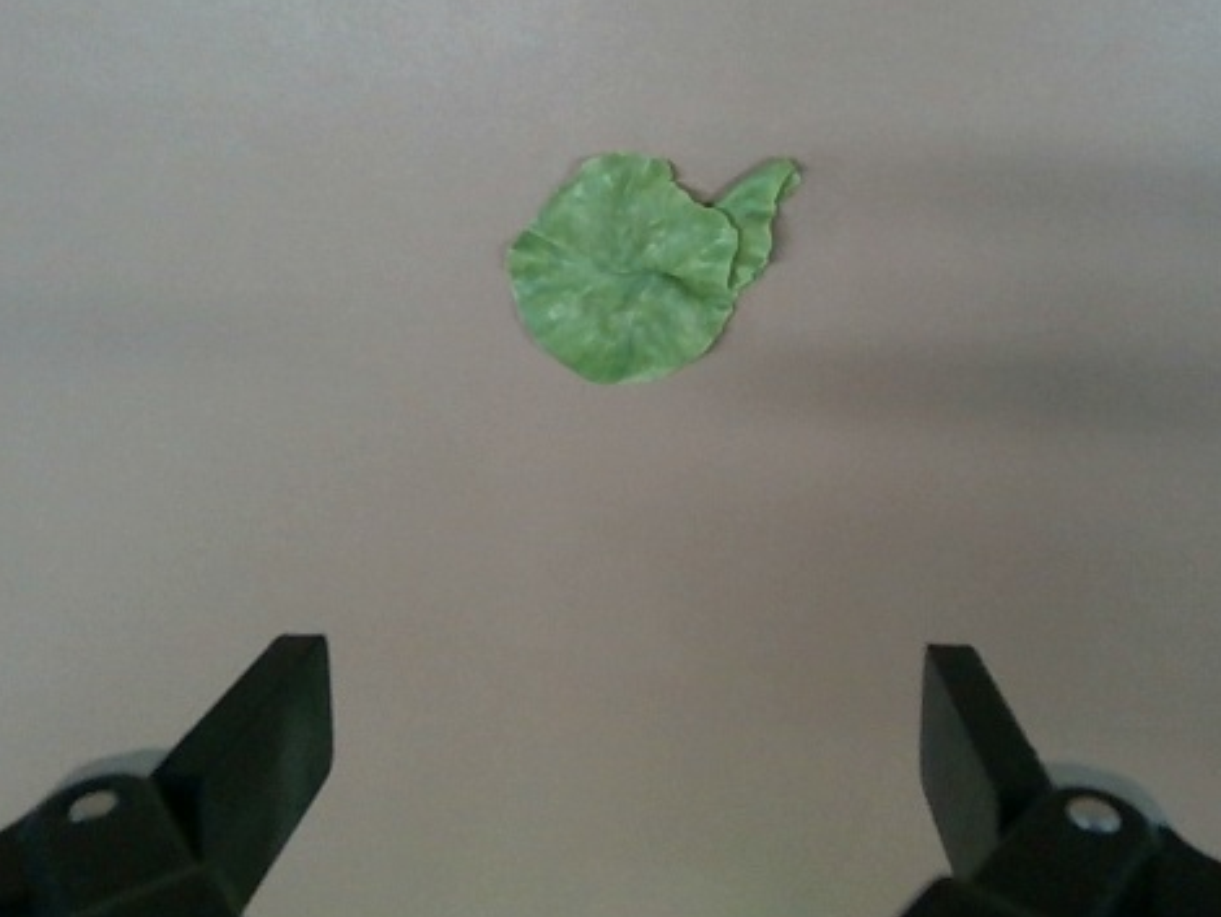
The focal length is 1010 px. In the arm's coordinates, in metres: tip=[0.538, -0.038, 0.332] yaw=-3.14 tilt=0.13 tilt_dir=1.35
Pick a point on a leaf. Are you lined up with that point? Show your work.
Leaf: pixel (754, 196)
Spot straight below the gripper: (690, 293)
Offset right in the image ≈ 0.030 m
Offset up in the image ≈ 0.046 m
Image right, in the arm's axes = (cos(yaw), sin(yaw)) = (cos(-3.14), sin(-3.14)) = (-1.000, -0.002)
Image up, in the arm's axes = (-sin(yaw), cos(yaw)) = (0.002, -1.000)
Move = offset right * image right + offset up * image up = 0.030 * (-1.000, -0.002) + 0.046 * (0.002, -1.000) = (-0.030, -0.046) m
Target = tip + move = (0.538, -0.038) + (-0.030, -0.046) = (0.508, -0.084) m
Distance to move = sqrt((-0.030)^2 + (-0.046)^2) = 0.055 m
Lined up (within 0.02 m)? 0.055 >= 0.02, so no
